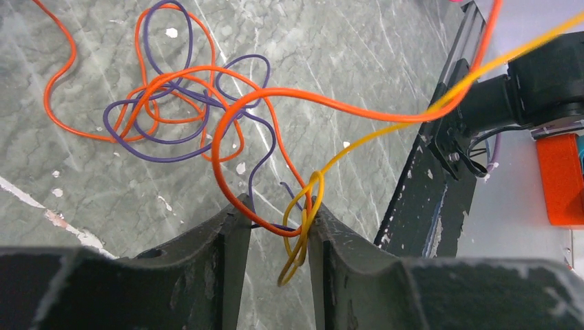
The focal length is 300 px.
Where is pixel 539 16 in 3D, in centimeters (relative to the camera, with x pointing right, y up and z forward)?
(44.0, 26.6, 52.1)

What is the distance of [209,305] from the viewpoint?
0.258 ft

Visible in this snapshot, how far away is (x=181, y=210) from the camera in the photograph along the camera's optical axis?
16.8 centimetres

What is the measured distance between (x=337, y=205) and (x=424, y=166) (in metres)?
0.15

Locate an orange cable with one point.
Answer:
[343, 106]

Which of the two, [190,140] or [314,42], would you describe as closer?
[190,140]

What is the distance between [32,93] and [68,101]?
14mm

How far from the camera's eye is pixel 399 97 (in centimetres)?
33.0

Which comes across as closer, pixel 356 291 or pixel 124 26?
pixel 356 291

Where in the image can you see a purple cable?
(171, 142)

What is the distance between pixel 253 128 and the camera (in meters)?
0.21

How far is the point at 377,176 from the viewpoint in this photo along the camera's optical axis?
28.0 centimetres

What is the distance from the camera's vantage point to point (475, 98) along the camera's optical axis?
365 millimetres

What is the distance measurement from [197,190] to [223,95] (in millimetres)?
66

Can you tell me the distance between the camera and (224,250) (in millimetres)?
94

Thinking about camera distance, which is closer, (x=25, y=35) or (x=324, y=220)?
(x=324, y=220)

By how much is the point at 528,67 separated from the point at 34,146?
0.42m

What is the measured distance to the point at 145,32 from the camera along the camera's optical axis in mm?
173

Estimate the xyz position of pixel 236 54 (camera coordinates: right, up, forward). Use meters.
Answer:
(-0.039, 0.080, 0.210)
